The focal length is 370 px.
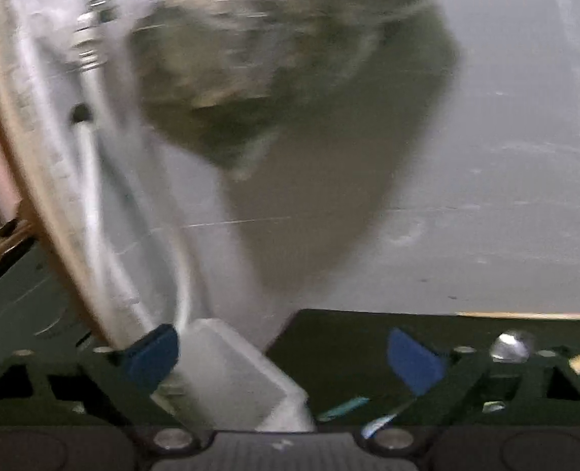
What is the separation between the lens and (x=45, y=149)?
47.3cm

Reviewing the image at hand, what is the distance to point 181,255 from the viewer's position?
0.560m

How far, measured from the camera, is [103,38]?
0.366 meters

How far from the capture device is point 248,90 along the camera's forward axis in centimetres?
25.2

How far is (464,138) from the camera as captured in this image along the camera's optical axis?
0.327 metres

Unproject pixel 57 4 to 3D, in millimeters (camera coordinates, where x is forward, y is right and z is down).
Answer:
(346, -295, -296)

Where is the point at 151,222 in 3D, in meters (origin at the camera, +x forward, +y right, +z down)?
(0.616, -0.236, -0.023)

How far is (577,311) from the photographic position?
0.337m

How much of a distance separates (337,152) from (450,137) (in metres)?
0.124

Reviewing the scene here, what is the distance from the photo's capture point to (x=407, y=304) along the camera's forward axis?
17.79 inches

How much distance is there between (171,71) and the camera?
24.2 centimetres

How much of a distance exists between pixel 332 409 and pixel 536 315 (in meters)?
0.253

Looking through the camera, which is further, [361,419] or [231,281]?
[231,281]

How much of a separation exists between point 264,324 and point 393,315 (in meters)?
0.235

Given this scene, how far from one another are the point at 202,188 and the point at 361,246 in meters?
0.238

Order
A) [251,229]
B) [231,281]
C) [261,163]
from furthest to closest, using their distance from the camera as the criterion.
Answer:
1. [231,281]
2. [251,229]
3. [261,163]

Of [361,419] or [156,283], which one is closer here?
[361,419]

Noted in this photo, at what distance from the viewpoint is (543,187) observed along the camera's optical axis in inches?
12.07

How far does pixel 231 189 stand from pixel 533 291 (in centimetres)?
39.9

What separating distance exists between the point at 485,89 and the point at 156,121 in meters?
0.290

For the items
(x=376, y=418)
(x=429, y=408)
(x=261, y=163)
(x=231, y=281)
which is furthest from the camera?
(x=231, y=281)

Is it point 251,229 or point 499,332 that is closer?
point 499,332

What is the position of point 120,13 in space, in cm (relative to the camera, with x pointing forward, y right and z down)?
(23.1, -12.8, -17.0)
